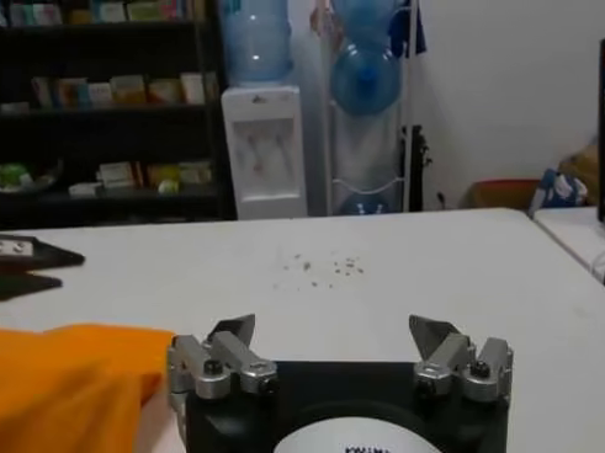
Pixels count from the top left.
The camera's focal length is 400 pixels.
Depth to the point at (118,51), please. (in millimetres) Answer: Looks like 1821 mm.
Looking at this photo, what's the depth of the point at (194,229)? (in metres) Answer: The depth is 0.613 m.
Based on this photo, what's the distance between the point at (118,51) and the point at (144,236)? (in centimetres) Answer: It's about 157.1 cm.
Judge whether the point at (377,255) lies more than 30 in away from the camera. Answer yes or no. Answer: no
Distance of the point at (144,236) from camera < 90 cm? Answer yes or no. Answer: yes
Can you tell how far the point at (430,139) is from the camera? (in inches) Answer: The camera is 77.9 in from the point at (430,139).
